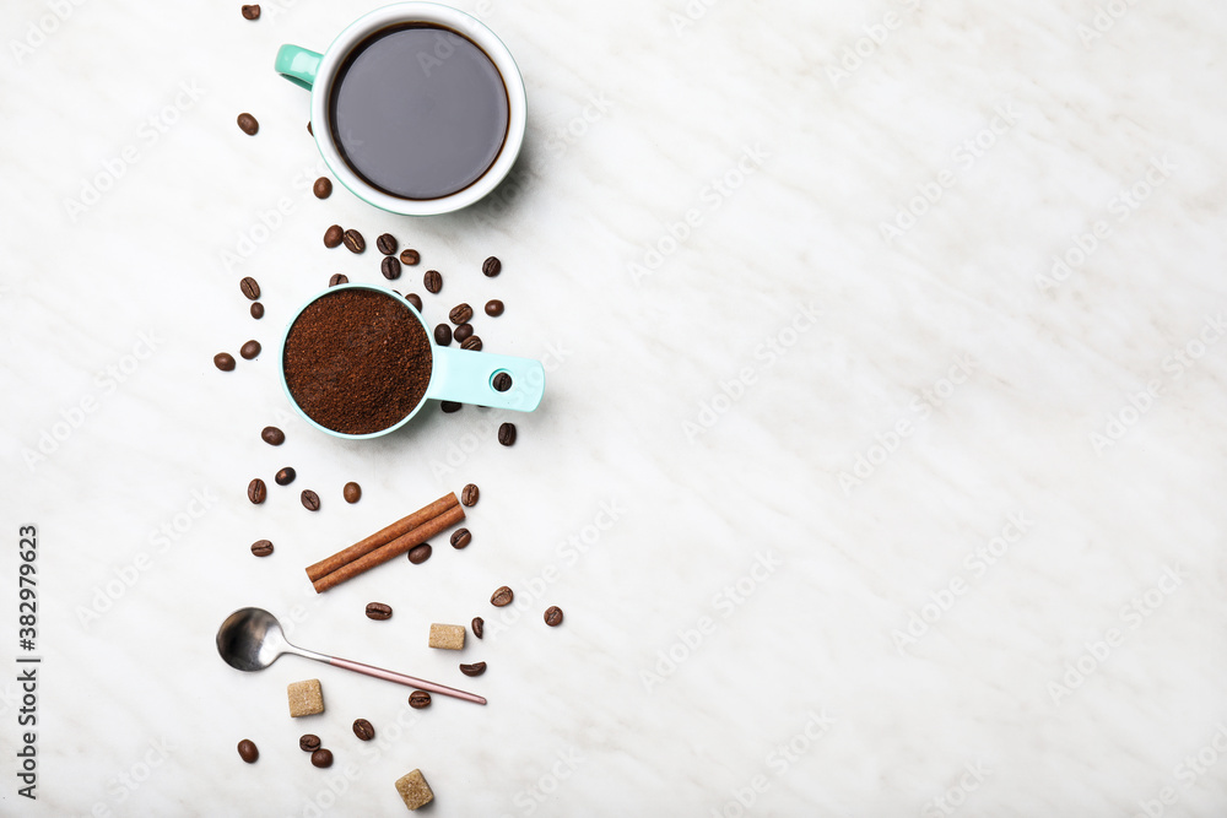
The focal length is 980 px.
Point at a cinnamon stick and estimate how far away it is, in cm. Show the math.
Position in the image: (382, 537)
Edge pixels: (307, 577), (455, 498)
Size in the image = √((455 - 307)² + (577 - 498)²) = 168 px
Real size ≈ 8.4 cm
Distance = focal length · real size / size in the image = 980 · 8.4 / 168 = 49.0 cm
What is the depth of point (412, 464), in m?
0.491
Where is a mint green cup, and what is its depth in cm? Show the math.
Position in the image: (444, 374)
Edge pixels: (277, 352), (542, 386)
Size in the image = √((542 - 277)² + (386 - 352)²) = 267 px
Real size ≈ 12.2 cm
Distance = focal length · real size / size in the image = 980 · 12.2 / 267 = 44.8 cm
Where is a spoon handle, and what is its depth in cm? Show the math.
Position in the image: (404, 680)
Edge pixels: (328, 659), (485, 702)
Size in the image = √((485 - 328)² + (702 - 659)²) = 163 px
Real size ≈ 8.1 cm
Distance = focal length · real size / size in the image = 980 · 8.1 / 163 = 48.7 cm
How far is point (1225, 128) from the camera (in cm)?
50.2
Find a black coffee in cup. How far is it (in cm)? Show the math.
Position in the image: (419, 110)
Edge pixels: (336, 74), (501, 149)
Size in the image = √((501 - 336)² + (149 - 74)²) = 181 px
Real size ≈ 8.2 cm
Distance = focal length · real size / size in the image = 980 · 8.2 / 181 = 44.4 cm
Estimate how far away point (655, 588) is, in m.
0.496
